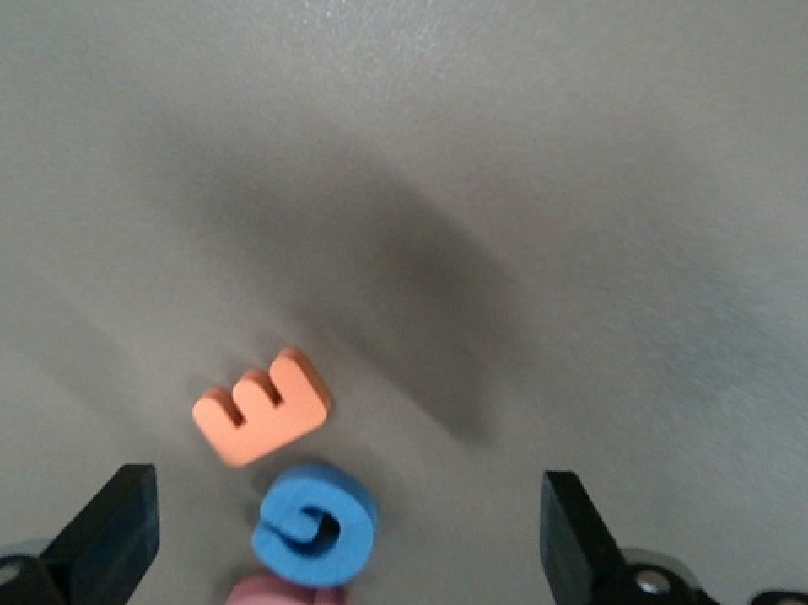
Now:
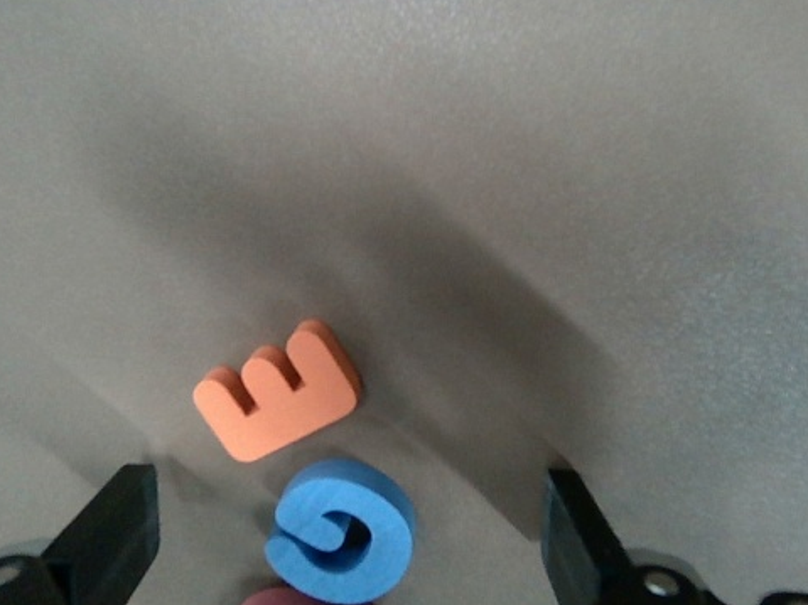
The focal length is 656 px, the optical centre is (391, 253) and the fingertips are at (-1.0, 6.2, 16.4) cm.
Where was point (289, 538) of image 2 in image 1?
[271, 530]
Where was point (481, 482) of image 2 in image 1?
[437, 479]
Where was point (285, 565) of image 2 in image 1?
[268, 553]
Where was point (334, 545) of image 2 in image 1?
[309, 536]
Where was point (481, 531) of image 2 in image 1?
[434, 522]
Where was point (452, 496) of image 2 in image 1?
[410, 492]
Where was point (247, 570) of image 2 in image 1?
[235, 558]
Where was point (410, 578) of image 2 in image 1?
[373, 564]
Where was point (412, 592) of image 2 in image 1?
[375, 576]
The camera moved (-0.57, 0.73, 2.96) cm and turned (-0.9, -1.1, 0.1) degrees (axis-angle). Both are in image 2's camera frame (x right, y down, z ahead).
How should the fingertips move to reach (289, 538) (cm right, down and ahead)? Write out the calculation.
Same point in image 1: (271, 530)
Lens distortion: small
Corrected for the turn = (271, 530) rotated by (0.9, 1.1, -0.1) degrees = (285, 517)
Shift in y = 517 - 538 = -21 px
Pixels from centre = 517 - 253 = 264 px
Depth = (focal length · move down - pixels from centre · move ahead) / shift = (656 · 0.73 - 264 · 2.96) / (-21) = (478.88 - 781.44) / (-21) = -302.56 / (-21) = 14.4 cm
Right of the camera = (x - centre x) · depth / focal length = (289 - 391) · 14.4 / 656 = -2.2 cm
Down from the camera = (y - centre y) · depth / focal length = (538 - 253) · 14.4 / 656 = 6.3 cm
From the fingertips = (right, down, depth) - fingertips = (-2.2, 6.3, 14.4) - (-1.0, 6.2, 16.4) = (-1.2, 0.1, -2.0) cm
Between the fingers? yes
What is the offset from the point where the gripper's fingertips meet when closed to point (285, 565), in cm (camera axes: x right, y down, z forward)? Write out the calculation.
Same point in image 1: (268, 553)
Lens distortion: small
Corrected for the turn = (268, 553) rotated by (0.9, 1.1, -0.1) degrees = (282, 540)
Shift in y = 540 - 565 = -25 px
Pixels from centre = 540 - 253 = 287 px
Depth = (focal length · move down - pixels from centre · move ahead) / shift = (656 · 0.73 - 287 · 2.96) / (-25) = (478.88 - 849.52) / (-25) = -370.64 / (-25) = 14.8 cm
Right of the camera = (x - centre x) · depth / focal length = (285 - 391) · 14.8 / 656 = -2.4 cm
Down from the camera = (y - centre y) · depth / focal length = (565 - 253) · 14.8 / 656 = 7.0 cm
From the fingertips = (right, down, depth) - fingertips = (-2.4, 7.0, 14.8) - (-1.0, 6.2, 16.4) = (-1.4, 0.8, -1.6) cm
Between the fingers? yes
